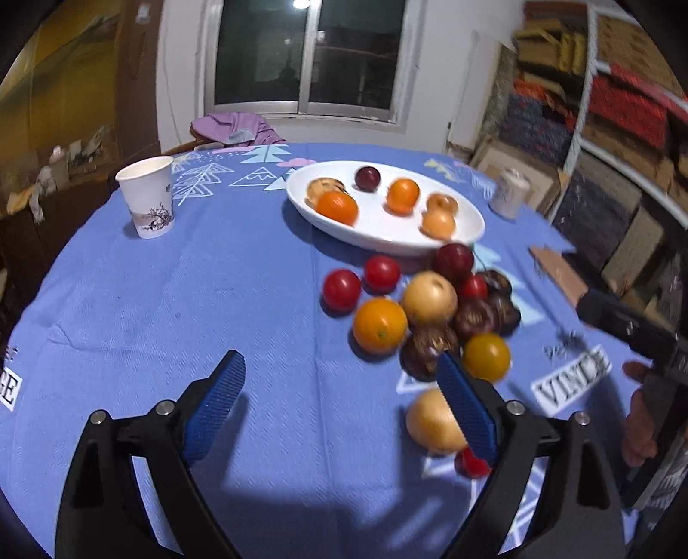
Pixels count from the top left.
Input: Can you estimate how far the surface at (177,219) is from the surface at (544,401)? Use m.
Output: 0.437 m
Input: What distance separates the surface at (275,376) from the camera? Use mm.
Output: 158 mm
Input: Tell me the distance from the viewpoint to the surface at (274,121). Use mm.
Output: 1186 mm
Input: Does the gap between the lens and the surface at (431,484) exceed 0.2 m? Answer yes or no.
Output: no
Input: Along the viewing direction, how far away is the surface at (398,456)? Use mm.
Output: 125 mm
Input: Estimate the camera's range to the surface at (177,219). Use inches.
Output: 11.3 in
